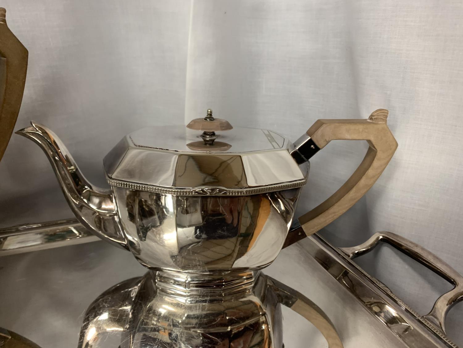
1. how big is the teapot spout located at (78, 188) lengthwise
0.116 metres
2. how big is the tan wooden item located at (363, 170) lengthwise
0.107 metres
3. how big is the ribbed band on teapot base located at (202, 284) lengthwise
0.073 metres
